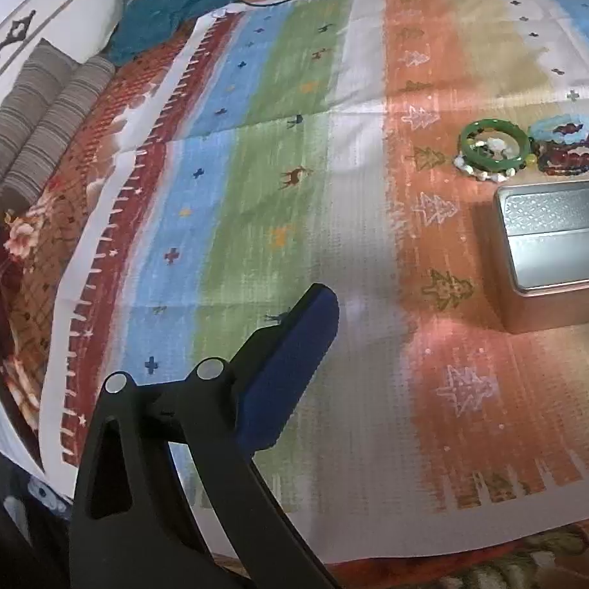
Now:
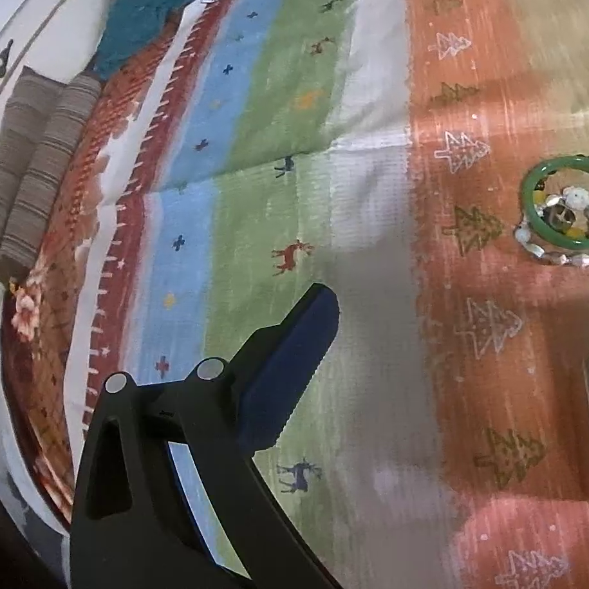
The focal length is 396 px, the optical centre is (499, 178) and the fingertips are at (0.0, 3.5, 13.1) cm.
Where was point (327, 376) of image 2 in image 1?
[317, 241]
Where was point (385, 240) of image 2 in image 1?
[365, 163]
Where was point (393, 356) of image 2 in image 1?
[368, 225]
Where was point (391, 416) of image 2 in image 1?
[363, 261]
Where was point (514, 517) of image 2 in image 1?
[451, 337]
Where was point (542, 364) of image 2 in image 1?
[470, 236]
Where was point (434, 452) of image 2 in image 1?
[392, 283]
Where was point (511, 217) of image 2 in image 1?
[451, 153]
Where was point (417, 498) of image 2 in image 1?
[377, 320]
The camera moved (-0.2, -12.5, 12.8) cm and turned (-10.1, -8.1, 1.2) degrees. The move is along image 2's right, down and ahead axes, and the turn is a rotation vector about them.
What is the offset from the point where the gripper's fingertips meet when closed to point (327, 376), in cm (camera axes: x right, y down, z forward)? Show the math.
Match in image 1: (317, 241)
Lens distortion: too large to triangulate
Depth by eye: about 21.1 cm
Right of the camera: about -10.8 cm
Down from the camera: about 12.5 cm
From the fingertips = (right, down, depth) - fingertips = (-10.8, 12.5, 21.1) - (0.0, 3.5, 13.1) = (-10.8, 9.0, 8.0) cm
Between the fingers? no
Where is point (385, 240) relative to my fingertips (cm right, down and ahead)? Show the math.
Match in image 1: (365, 163)
Lens distortion: small
Without the rotation = (365, 163) rotated by (10.1, 8.1, -1.2) degrees = (422, 96)
Shift in y = 96 - 240 = -144 px
Pixels from centre = 96 - 178 = -82 px
Depth = (focal length * move down - pixels from centre * move ahead) / shift = (396 * (-12.5) - (-82) * 12.8) / (-144) = (-4950 - (-1049.6)) / (-144) = -3900.4 / (-144) = 27.1 cm
Right of the camera: about -8.1 cm
Down from the camera: about 4.4 cm
From the fingertips = (right, down, depth) - fingertips = (-8.1, 4.4, 27.1) - (0.0, 3.5, 13.1) = (-8.1, 0.9, 14.0) cm
Between the fingers? no
